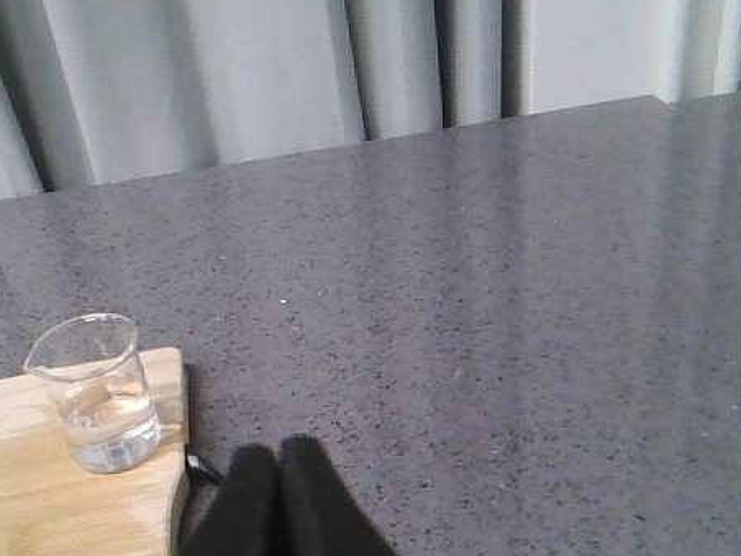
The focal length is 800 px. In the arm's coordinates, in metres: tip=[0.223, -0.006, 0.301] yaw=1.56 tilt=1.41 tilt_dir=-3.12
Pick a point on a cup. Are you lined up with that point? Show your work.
Cup: at (87, 364)
Going straight down, the gripper lands: below the image
Error right in the image ≈ -0.111 m
Error up in the image ≈ 0.215 m
Image right, in the arm's axes = (cos(yaw), sin(yaw)) = (cos(1.56), sin(1.56)) = (0.011, 1.000)
Image up, in the arm's axes = (-sin(yaw), cos(yaw)) = (-1.000, 0.011)
Move = error right × image right + error up × image up = -0.111 × (0.011, 1.000) + 0.215 × (-1.000, 0.011) = (-0.216, -0.109) m
New position = tip + move = (0.223, -0.006) + (-0.216, -0.109) = (0.007, -0.115) m
Distance to move = √((-0.216)² + (-0.109)²) = 0.242 m
Lined up (within 0.02 m)? 0.242 ≥ 0.02, so no
